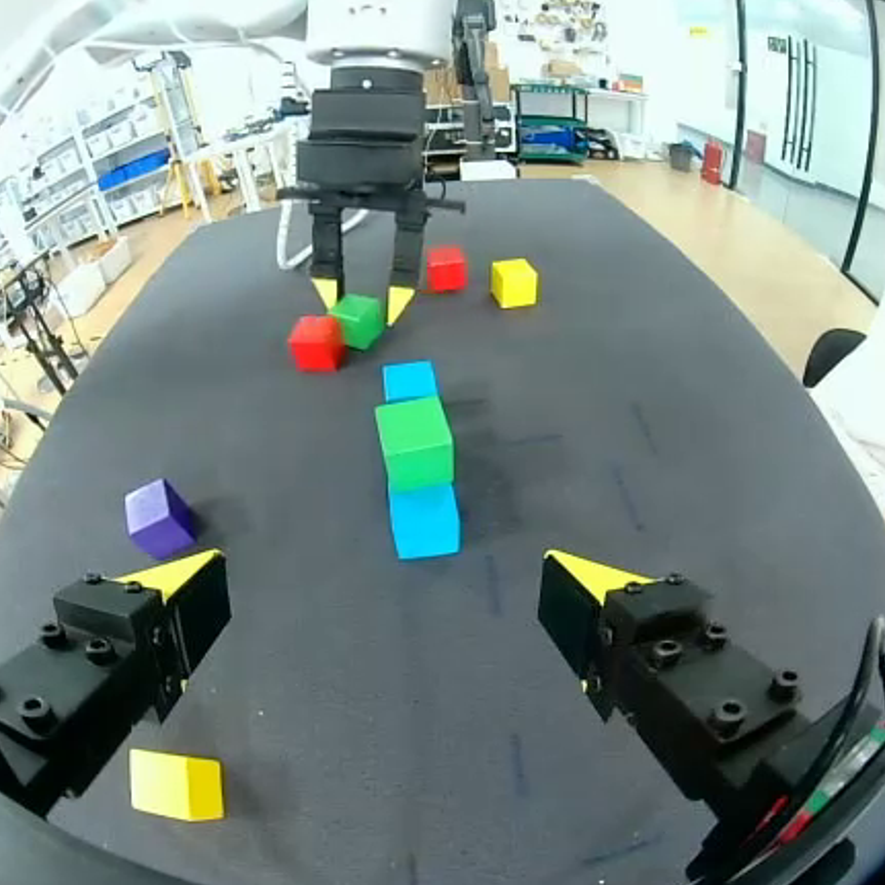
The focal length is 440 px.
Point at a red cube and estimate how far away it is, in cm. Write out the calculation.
Pixel: (315, 337)
Opposite edges: (290, 343), (343, 343)
Apparent size = 343 - 290 = 53 px
Real size ≈ 3.9 cm
Depth = focal length × real size / apparent size = 440 × 3.9 / 53 = 32.4 cm
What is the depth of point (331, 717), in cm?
15.1
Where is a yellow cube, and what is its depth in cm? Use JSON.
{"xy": [512, 276], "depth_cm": 33.3}
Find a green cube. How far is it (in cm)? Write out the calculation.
Pixel: (415, 436)
Opposite edges: (408, 400), (425, 487)
Apparent size = √((425 - 408)² + (487 - 400)²) = 89 px
Real size ≈ 4.0 cm
Depth = focal length × real size / apparent size = 440 × 4.0 / 89 = 19.8 cm
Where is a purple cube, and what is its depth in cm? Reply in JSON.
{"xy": [161, 522], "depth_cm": 20.1}
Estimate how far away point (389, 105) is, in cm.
21.1
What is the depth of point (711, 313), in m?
0.321
